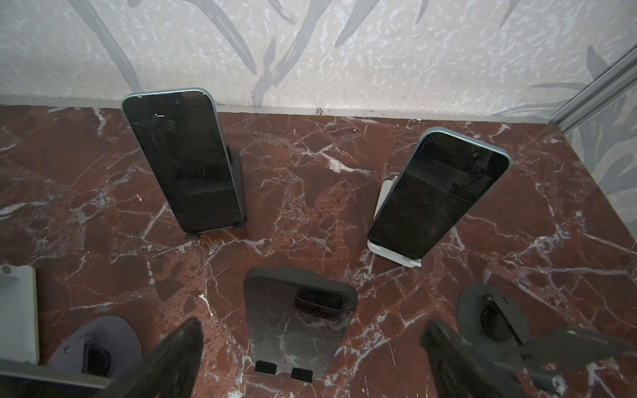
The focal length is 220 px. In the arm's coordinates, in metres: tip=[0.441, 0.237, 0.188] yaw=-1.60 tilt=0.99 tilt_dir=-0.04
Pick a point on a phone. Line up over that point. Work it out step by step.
Phone: pixel (431, 199)
Going straight down, the gripper lands at: (306, 332)
Gap right in the picture ≈ 0.122 m
Gap up in the picture ≈ 0.105 m
Picture right, in the arm's axes = (cos(yaw), sin(yaw)) = (cos(-1.60), sin(-1.60)) = (-0.029, -1.000)
Picture up, in the arm's axes = (-sin(yaw), cos(yaw)) = (1.000, -0.029)
Move = gap right × picture right + gap up × picture up = 0.122 × (-0.029, -1.000) + 0.105 × (1.000, -0.029) = (0.101, -0.125) m
New position = tip + move = (0.441, 0.237) + (0.101, -0.125) = (0.542, 0.112) m
Distance to move = √(0.101² + (-0.125)²) = 0.161 m
Lined up before the move (within 0.02 m)? 0.161 ≥ 0.02, so no
